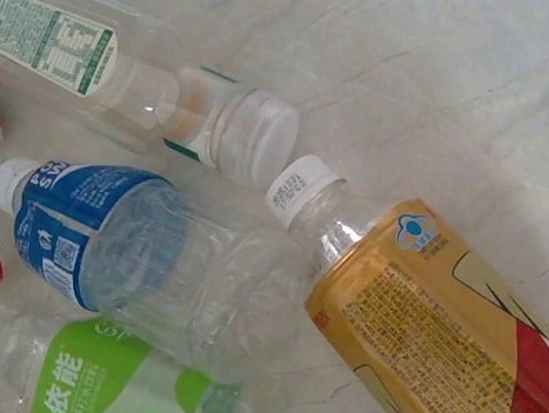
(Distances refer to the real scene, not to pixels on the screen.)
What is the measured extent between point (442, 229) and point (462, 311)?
0.032 metres

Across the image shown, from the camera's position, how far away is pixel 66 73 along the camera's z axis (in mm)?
238

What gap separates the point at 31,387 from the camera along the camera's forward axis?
231mm

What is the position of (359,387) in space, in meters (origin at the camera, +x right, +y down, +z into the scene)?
(0.039, 0.084, 0.245)

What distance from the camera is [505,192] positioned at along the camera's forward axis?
0.238m

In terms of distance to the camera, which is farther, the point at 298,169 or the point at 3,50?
the point at 3,50

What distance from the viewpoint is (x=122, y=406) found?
0.706ft

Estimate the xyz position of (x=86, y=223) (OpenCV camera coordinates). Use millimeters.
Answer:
(-76, 7, 223)

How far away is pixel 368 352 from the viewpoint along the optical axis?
0.188 meters

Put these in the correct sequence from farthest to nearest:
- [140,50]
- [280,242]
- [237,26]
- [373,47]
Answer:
[237,26] > [373,47] > [140,50] > [280,242]

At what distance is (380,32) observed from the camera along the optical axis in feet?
0.863

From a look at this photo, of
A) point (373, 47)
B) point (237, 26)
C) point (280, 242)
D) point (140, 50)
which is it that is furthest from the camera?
point (237, 26)

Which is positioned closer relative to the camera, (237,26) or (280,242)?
(280,242)

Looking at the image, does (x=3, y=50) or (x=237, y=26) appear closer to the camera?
(x=3, y=50)

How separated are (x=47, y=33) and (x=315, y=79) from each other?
12.2cm

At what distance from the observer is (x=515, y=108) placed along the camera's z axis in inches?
9.49

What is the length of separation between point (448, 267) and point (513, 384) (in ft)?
0.143

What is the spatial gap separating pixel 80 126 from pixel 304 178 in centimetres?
15.0

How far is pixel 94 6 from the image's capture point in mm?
241

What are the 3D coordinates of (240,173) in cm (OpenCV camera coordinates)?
(-1.4, -1.4, 23.3)

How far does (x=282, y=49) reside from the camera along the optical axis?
276 millimetres

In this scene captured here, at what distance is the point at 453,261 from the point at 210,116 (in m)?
0.116

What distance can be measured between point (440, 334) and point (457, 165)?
3.79 inches
